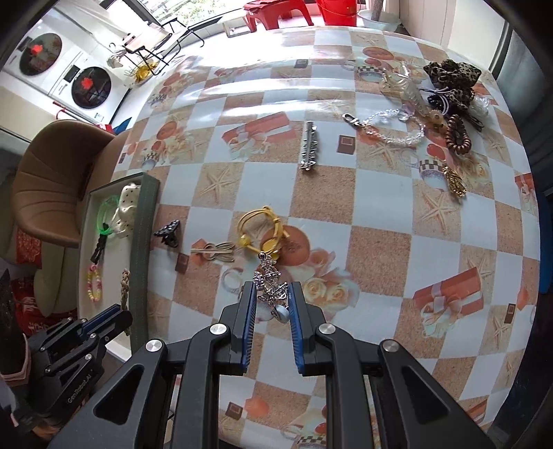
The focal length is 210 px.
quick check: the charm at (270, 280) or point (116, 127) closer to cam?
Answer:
charm at (270, 280)
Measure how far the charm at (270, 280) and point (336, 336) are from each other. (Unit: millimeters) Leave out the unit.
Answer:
68
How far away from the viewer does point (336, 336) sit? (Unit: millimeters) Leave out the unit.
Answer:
73
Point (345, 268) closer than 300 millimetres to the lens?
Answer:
Yep.
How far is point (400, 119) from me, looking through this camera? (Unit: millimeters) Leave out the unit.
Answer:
202
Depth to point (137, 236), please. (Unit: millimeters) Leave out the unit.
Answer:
255
